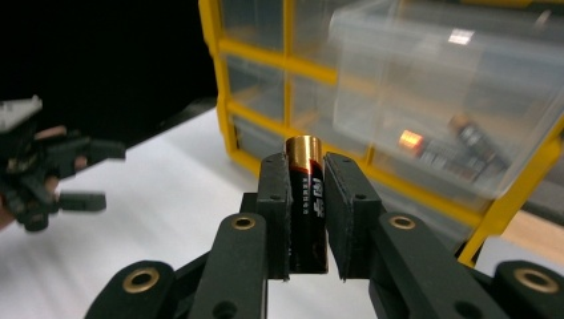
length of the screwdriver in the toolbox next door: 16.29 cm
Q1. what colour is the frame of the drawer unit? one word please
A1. yellow

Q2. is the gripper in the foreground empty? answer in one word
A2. no

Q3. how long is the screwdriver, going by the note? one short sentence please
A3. the screwdriver is 16.29 cm long.

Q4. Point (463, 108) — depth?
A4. Around 14.9 cm

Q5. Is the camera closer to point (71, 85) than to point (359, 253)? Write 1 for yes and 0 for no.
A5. 0

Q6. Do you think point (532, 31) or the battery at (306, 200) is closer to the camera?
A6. The battery at (306, 200)

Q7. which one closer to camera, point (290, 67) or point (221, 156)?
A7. Point (290, 67)

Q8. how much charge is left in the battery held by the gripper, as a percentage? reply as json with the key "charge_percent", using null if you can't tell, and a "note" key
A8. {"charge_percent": null, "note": "can't tell the charge level from a photo"}

